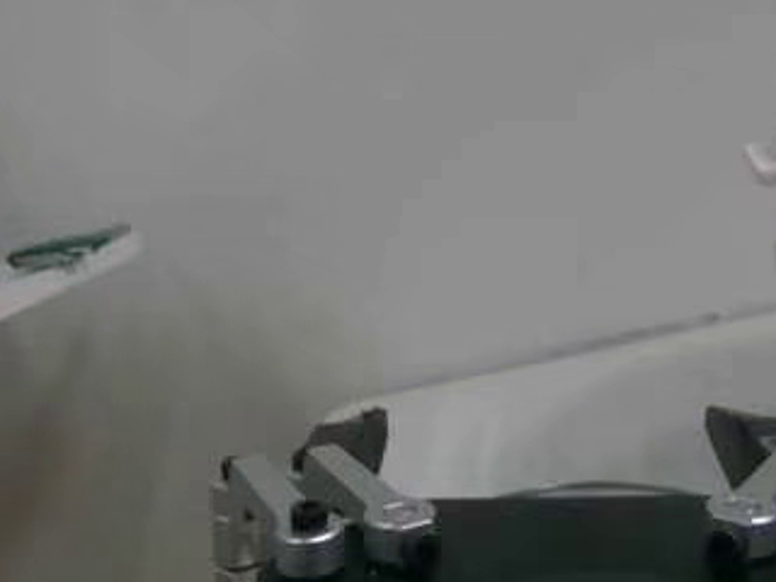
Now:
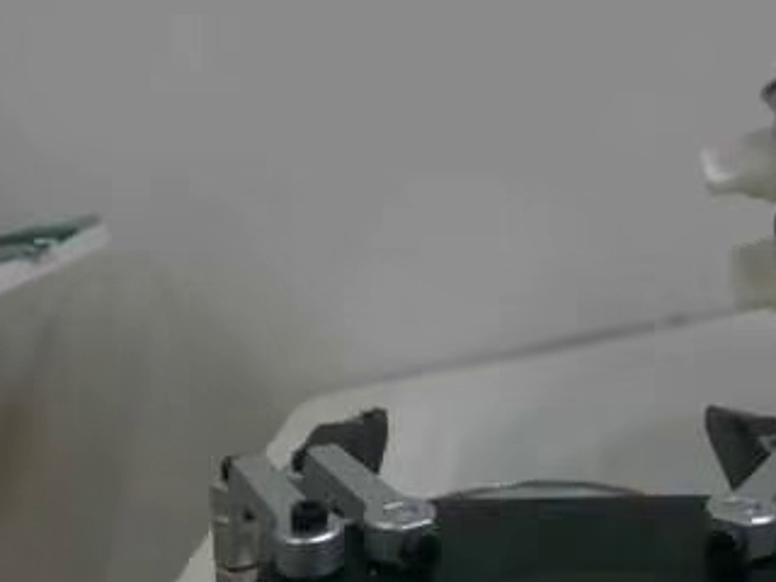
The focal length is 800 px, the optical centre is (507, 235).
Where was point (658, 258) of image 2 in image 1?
[691, 253]
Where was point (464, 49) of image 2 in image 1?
[491, 47]
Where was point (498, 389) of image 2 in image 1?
[533, 388]
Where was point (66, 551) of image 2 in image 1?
[102, 559]
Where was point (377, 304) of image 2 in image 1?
[408, 306]
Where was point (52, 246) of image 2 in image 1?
[86, 254]
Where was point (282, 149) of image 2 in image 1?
[310, 152]
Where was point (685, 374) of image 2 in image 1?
[723, 370]
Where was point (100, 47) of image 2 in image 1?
[127, 54]
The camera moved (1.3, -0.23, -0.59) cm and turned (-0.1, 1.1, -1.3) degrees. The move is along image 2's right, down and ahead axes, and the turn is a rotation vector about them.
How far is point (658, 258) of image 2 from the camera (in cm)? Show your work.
Match in image 1: (691, 253)
Lens distortion: small
Without the rotation = (691, 253) rotated by (0.1, -1.1, 1.3) degrees = (674, 256)
Disparity in x = 674 - 658 = 16 px
Pixels from centre = 674 - 507 = 167 px
Depth = (focal length * move right - pixels from centre * move ahead) / disparity = (800 * 1.3 - 167 * (-0.59)) / 16 = (1040 - (-98.53)) / 16 = 1138.53 / 16 = 71.2 cm
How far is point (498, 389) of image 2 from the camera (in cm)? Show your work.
Match in image 1: (533, 388)
Lens distortion: small
Without the rotation = (533, 388) rotated by (0.1, -1.1, 1.3) degrees = (514, 387)
Disparity in x = 514 - 498 = 16 px
Pixels from centre = 514 - 507 = 7 px
Depth = (focal length * move right - pixels from centre * move ahead) / disparity = (800 * 1.3 - 7 * (-0.59)) / 16 = (1040 - (-4.13)) / 16 = 1044.13 / 16 = 65.3 cm
